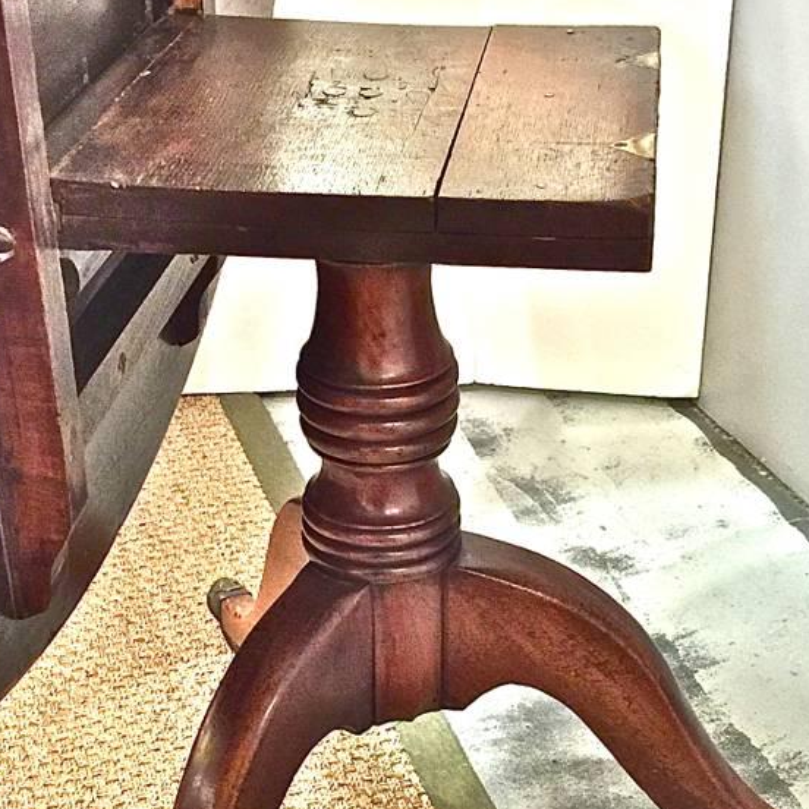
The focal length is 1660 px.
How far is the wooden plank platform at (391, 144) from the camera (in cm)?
75.2
